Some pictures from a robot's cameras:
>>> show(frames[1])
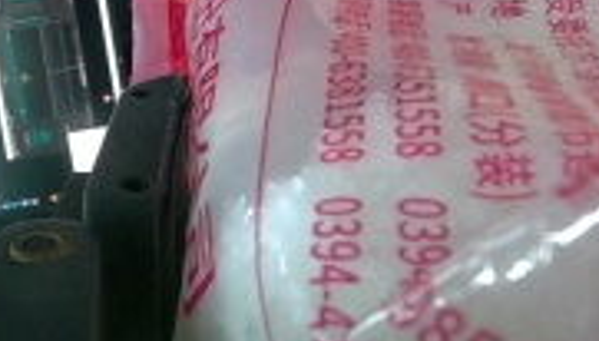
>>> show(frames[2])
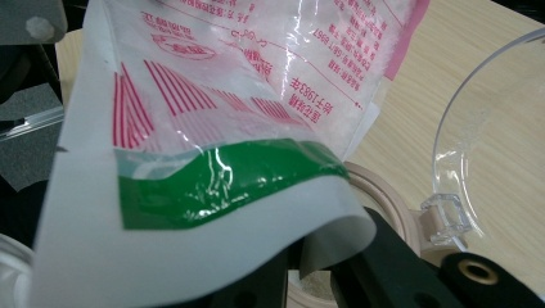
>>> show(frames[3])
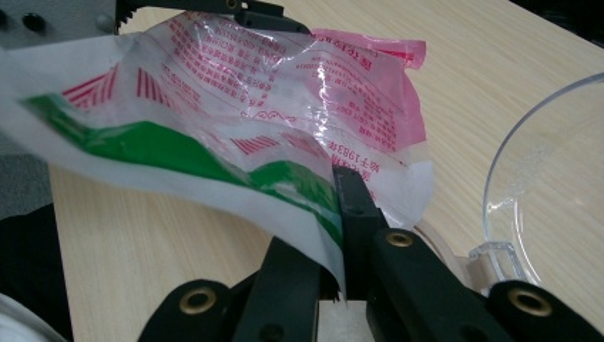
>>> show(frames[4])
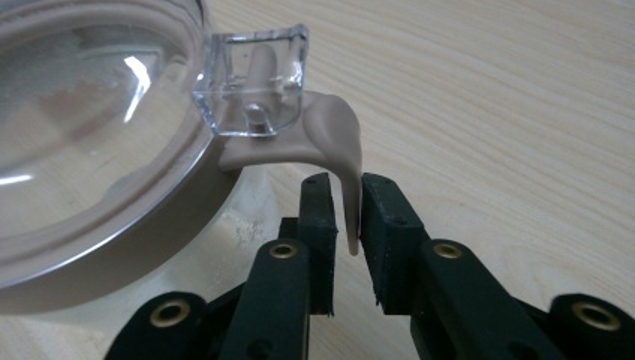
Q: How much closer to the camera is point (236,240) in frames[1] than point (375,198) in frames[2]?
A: 6.0 cm
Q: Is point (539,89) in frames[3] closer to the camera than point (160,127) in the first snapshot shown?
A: no
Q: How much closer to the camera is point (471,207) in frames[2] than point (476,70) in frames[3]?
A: 11.9 cm
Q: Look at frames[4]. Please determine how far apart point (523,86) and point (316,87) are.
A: 12.2 cm
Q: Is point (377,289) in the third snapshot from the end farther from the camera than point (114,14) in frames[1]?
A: no
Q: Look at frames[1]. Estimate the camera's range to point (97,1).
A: 205.4 cm
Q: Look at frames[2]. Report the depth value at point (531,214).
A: 22.2 cm
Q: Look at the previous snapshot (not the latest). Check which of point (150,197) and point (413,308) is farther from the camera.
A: point (150,197)
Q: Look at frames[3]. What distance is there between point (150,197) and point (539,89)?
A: 40.2 cm
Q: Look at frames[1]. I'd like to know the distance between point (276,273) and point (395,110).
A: 2.4 cm
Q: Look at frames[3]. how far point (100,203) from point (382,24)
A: 37.5 cm
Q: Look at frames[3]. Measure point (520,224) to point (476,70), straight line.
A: 19.0 cm
